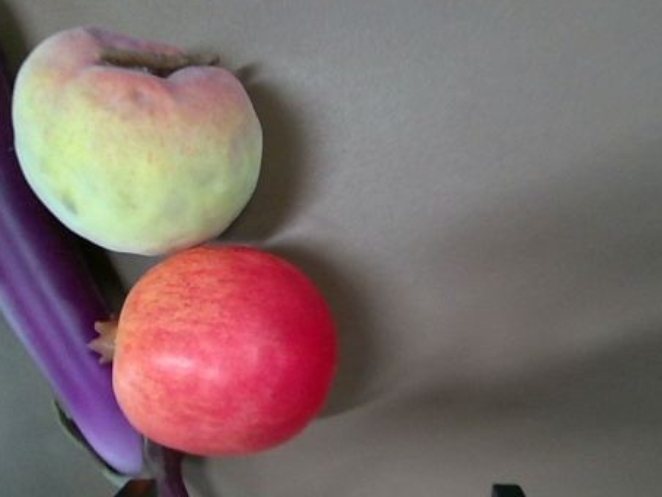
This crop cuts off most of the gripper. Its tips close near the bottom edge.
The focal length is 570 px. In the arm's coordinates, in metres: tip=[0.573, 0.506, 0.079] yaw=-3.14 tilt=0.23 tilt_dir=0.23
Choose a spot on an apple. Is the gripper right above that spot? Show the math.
Apple: at (137, 137)
Going straight down, the gripper lands at: (382, 397)
Gap right in the image ≈ -0.059 m
Gap up in the image ≈ 0.103 m
Image right, in the arm's axes = (cos(yaw), sin(yaw)) = (cos(-3.14), sin(-3.14)) = (-1.000, -0.002)
Image up, in the arm's axes = (-sin(yaw), cos(yaw)) = (0.002, -1.000)
Move = gap right × image right + gap up × image up = -0.059 × (-1.000, -0.002) + 0.103 × (0.002, -1.000) = (0.059, -0.103) m
New position = tip + move = (0.573, 0.506) + (0.059, -0.103) = (0.632, 0.403) m
Distance to move = √(0.059² + (-0.103)²) = 0.119 m
Lined up (within 0.02 m)? 0.119 ≥ 0.02, so no
